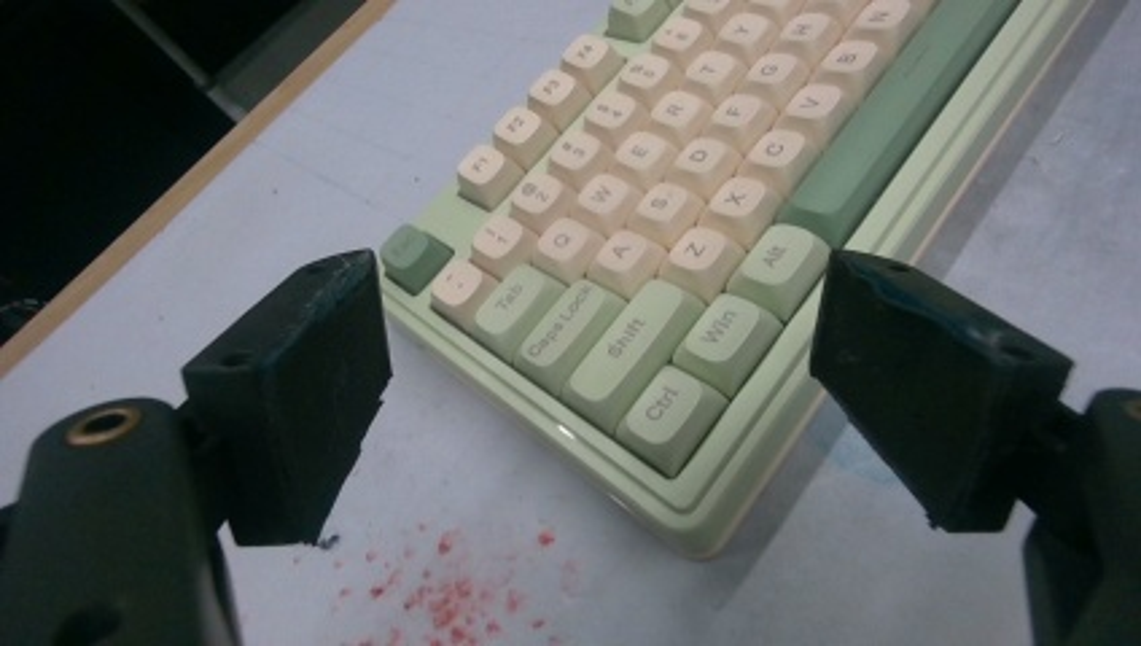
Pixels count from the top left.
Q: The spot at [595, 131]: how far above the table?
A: Around 3.3 cm
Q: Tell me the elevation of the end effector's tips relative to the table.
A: Around 6.8 cm
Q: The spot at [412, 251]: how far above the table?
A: Around 3.7 cm
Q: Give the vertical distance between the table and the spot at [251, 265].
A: Around 0.0 cm
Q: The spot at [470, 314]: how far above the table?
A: Around 3.0 cm
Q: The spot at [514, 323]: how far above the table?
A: Around 3.1 cm
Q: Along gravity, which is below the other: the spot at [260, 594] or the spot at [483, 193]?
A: The spot at [260, 594]
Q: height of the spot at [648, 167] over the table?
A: Around 3.0 cm
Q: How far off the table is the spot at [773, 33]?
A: Around 2.8 cm
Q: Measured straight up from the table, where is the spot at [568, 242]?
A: Around 3.1 cm
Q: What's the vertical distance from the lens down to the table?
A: Around 15.0 cm
